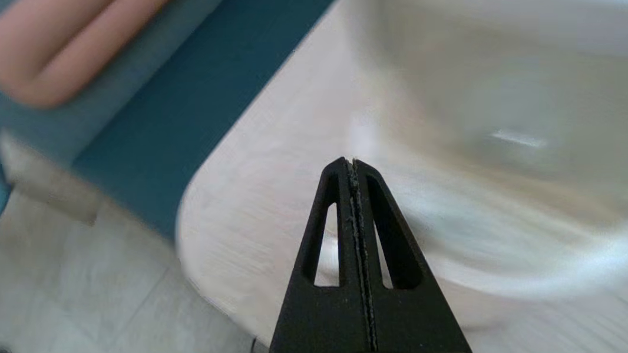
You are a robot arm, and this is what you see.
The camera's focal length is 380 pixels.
Question: Depth check: which is nearer the camera, the surface at (227, 104) or the surface at (96, 228)? Tell me briefly.
Answer: the surface at (227, 104)

Question: Is the surface at (175, 349) in front of the surface at (343, 43), as seen from the camera? Yes or no?
Answer: no

Question: I'd like the distance from the camera to the surface at (273, 9). (in inches) Tell me briefly.
Answer: Roughly 44.2 in from the viewpoint.

Question: Tell me the distance between the camera and the surface at (87, 72). (in inches) Tell me briefly.
Answer: I'd say 36.0 in.

Question: Estimate the distance between the camera and the surface at (223, 186). (in inches) Tell me briefly.
Answer: The surface at (223, 186) sits about 22.6 in away.

